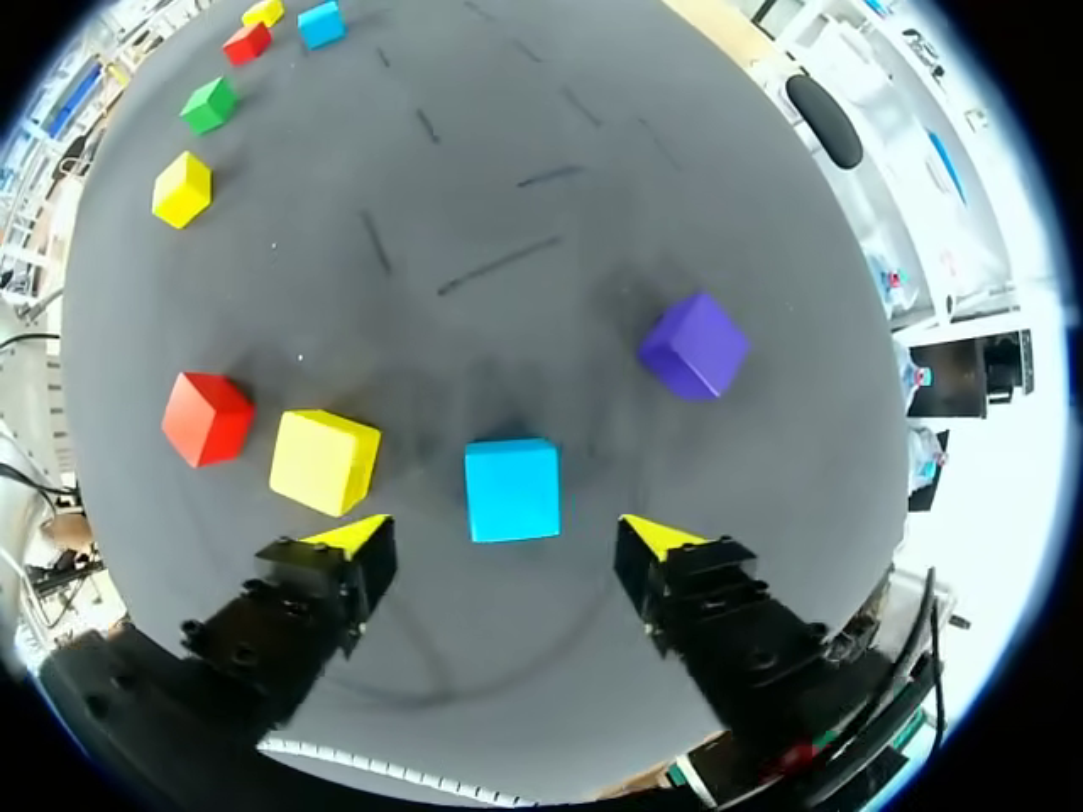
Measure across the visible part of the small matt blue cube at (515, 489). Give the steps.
Real size ≈ 2.9 cm
Endpoints: (468, 493), (559, 487)
Size in pixels = √((559 − 468)² + (493 − 487)²) = 91 px
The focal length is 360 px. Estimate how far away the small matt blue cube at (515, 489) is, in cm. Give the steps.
Depth = focal length × real size ÷ size in pixels = 360 × 2.9 ÷ 91 = 11.5 cm
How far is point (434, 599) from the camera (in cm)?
13.5
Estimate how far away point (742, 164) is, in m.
0.159
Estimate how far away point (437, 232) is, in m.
0.141
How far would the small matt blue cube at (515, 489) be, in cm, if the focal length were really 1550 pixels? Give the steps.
Depth = focal length × real size ÷ size in pixels = 1550 × 2.9 ÷ 91 = 49.4 cm
